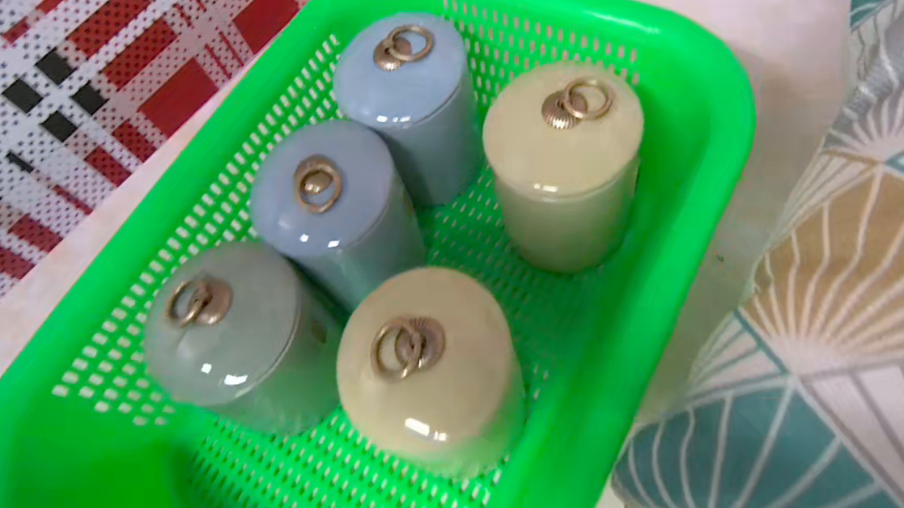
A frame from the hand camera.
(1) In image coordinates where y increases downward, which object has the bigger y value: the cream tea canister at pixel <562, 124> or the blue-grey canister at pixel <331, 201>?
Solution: the blue-grey canister
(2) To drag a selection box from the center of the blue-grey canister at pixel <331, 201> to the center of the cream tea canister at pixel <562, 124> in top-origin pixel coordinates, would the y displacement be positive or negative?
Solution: negative
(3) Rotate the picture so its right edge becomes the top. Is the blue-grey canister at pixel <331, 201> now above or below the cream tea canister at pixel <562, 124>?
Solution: below
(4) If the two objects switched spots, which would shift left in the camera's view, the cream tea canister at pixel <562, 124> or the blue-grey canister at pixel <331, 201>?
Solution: the cream tea canister
